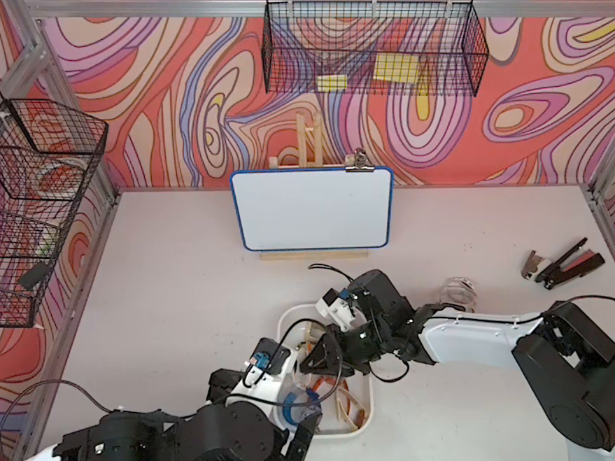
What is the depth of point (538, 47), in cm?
100.4
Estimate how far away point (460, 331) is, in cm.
64.0
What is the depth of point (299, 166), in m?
0.94
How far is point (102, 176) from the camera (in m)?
1.21
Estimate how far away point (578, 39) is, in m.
0.99
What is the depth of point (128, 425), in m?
0.47
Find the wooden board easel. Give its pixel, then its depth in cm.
(306, 142), 90.6 cm
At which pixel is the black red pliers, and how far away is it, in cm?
(550, 273), 104.5 cm
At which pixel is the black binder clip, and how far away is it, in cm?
(359, 165), 90.8 cm
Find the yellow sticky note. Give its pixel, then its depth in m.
(403, 68), 0.913 m
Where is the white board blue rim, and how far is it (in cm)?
(276, 210), 98.8 cm
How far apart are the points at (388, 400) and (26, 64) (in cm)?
88.0
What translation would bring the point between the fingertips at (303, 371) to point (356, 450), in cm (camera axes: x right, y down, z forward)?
8.9, 12.3, -3.0
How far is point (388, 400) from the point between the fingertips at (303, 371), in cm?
16.7
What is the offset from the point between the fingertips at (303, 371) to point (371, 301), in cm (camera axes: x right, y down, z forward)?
10.7, -13.5, -12.2
